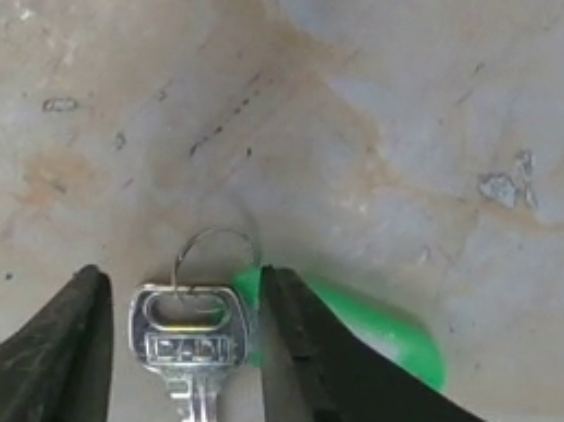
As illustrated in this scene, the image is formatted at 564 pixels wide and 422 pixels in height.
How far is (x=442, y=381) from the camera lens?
182 millimetres

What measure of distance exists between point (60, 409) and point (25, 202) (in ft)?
0.251

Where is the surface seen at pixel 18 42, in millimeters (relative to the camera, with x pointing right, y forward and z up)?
(-49, 155, 31)

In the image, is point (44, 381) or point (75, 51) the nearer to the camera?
point (44, 381)

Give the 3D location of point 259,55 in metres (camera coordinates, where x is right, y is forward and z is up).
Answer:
(-0.004, 0.159, 0.029)

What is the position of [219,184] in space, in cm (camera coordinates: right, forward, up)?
(-1.2, 16.6, 0.5)

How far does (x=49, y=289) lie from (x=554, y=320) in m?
0.102

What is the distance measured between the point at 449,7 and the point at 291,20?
29 mm

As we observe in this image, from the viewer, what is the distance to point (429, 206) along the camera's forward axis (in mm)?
170

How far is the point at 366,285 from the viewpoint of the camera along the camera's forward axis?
0.573ft

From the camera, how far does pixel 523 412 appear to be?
18.6 cm

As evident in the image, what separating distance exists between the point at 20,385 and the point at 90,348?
0.035m

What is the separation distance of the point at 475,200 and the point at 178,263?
0.060 m

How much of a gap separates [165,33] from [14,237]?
1.98 inches

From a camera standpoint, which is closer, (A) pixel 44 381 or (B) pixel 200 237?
(A) pixel 44 381

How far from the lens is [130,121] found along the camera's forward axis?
6.33 inches

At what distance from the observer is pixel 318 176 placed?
167mm

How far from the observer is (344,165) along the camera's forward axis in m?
0.167

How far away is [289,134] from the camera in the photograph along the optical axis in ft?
0.538

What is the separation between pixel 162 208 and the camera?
0.167 m
